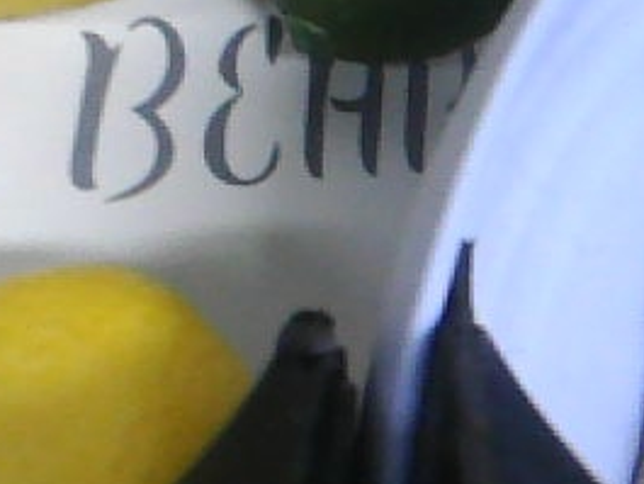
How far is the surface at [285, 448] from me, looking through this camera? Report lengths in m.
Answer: About 0.096 m.
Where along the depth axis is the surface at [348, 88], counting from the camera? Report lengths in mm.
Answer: Looks like 213 mm.
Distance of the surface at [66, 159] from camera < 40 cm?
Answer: Yes.
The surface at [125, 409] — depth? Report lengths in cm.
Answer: 11.3 cm from the camera.
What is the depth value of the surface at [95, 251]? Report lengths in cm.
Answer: Looks like 17.8 cm.
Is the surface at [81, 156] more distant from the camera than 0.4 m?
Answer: No.
